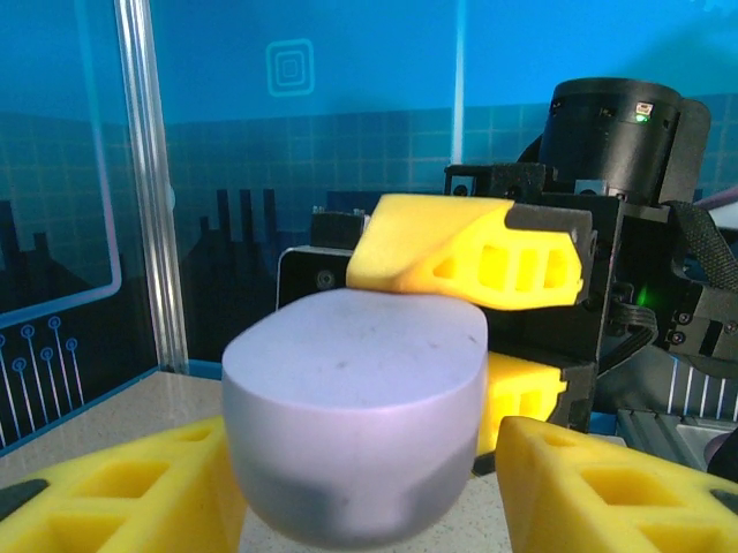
Of the point at <677, 19> and the point at <265, 134>, the lower depth value goes to the point at <677, 19>.
The point at <616, 209> has a depth from the camera of 13 centimeters.
The point at <612, 213> has a depth from the camera of 13 centimeters.
Straight-line distance, the point at <57, 54> to the point at <612, 213>: 74 centimeters.
The distance separating the point at <677, 19> and the point at <347, 58> is roughly 40 centimeters.
The point at <57, 54> is at a depth of 60 centimeters.
